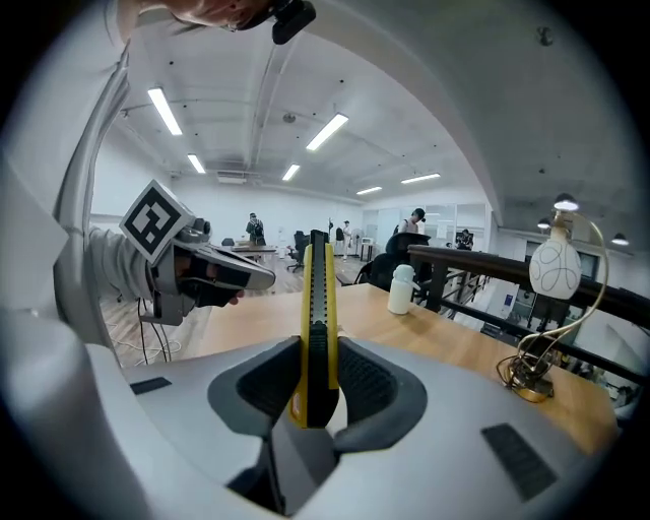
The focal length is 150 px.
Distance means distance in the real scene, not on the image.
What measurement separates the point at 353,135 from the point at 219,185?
4.522 metres

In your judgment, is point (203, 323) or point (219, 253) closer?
point (219, 253)

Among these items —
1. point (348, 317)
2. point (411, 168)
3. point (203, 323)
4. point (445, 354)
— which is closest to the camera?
point (445, 354)

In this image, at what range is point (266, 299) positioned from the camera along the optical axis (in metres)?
0.608

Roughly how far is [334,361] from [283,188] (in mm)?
6036

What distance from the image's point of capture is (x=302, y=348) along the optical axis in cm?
9.8

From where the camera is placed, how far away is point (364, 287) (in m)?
0.822

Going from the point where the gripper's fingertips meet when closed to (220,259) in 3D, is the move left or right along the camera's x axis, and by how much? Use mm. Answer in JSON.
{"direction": "left", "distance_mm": 108}

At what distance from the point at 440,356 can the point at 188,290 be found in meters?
0.537

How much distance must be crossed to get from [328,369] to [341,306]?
51.3cm

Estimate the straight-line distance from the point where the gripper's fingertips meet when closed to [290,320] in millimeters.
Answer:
396

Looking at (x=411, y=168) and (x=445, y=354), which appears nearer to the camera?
(x=445, y=354)

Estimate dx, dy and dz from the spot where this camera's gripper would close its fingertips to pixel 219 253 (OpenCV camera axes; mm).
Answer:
(-133, -65, 77)

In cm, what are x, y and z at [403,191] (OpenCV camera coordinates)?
(290.9, -257.0, 489.6)

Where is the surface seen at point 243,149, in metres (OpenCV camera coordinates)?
(-2.222, -3.115, 3.390)

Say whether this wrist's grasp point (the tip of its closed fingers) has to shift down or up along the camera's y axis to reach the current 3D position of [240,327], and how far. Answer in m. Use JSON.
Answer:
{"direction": "down", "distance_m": 0.139}

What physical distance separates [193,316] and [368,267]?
223.7 cm

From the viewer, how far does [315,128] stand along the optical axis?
2901mm

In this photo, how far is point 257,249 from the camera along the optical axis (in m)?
2.467

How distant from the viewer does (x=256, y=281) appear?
18.2 centimetres

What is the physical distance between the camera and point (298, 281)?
317.2cm

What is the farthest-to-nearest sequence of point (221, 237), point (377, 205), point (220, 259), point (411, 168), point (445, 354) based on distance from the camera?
1. point (377, 205)
2. point (221, 237)
3. point (411, 168)
4. point (445, 354)
5. point (220, 259)

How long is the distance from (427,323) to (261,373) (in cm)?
58.6

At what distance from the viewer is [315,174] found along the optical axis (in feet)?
17.320

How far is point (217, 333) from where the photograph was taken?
0.351 metres

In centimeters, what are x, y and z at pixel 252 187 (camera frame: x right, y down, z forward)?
(-252.3, -265.7, 483.2)
